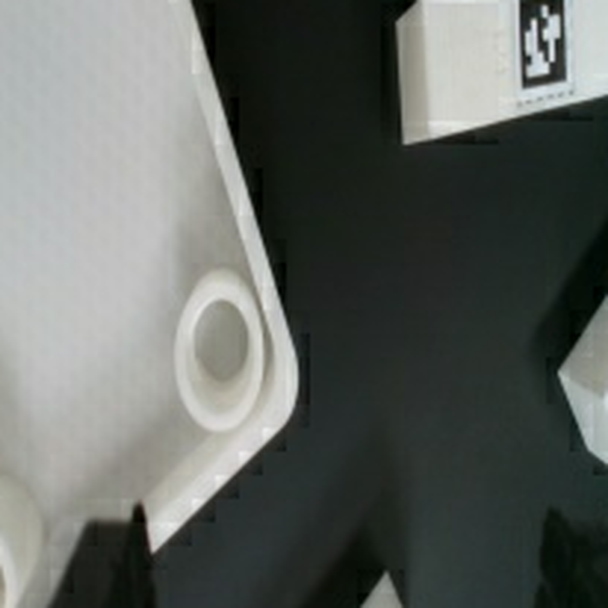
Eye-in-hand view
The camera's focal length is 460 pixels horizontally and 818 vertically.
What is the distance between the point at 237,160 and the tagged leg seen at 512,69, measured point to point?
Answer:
4.5 inches
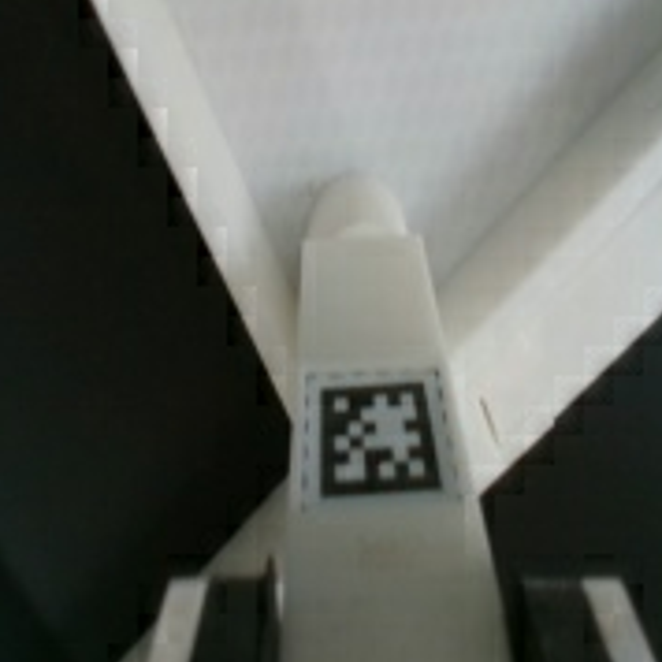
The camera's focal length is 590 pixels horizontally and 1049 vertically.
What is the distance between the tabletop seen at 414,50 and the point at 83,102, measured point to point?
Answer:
3.8 inches
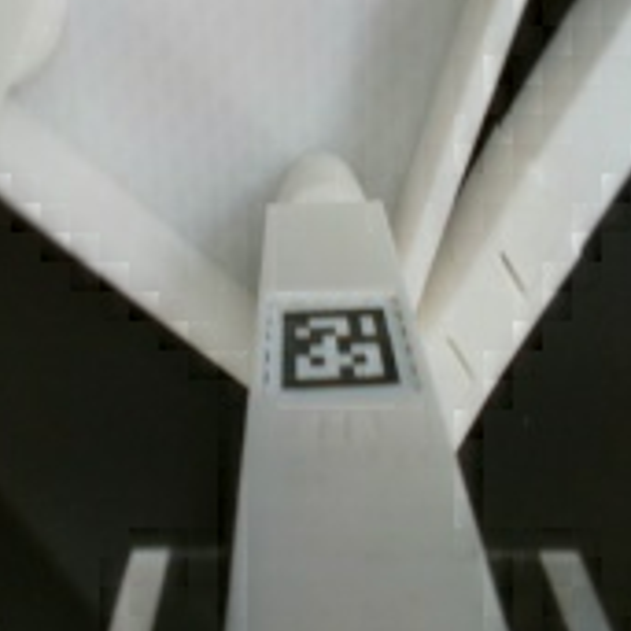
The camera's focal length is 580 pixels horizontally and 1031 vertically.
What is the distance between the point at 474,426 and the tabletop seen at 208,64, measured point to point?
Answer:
4.4 inches
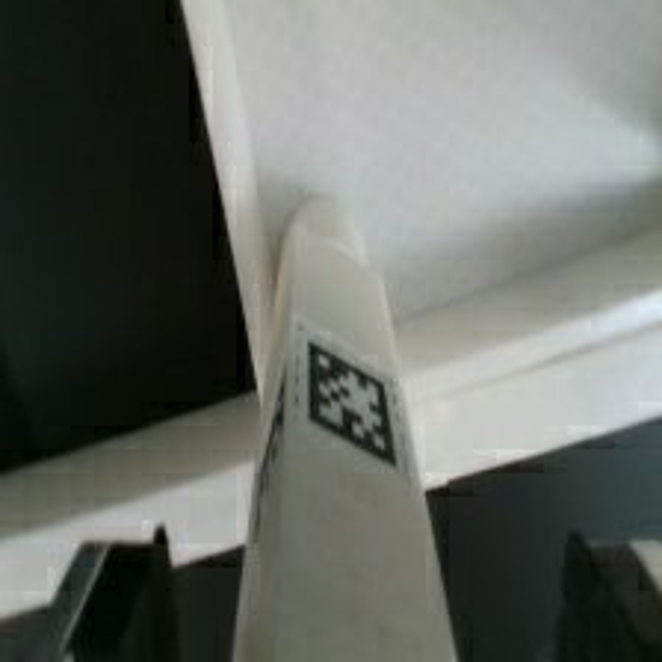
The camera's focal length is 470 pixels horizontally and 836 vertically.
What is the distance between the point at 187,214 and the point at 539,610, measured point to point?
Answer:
7.7 inches
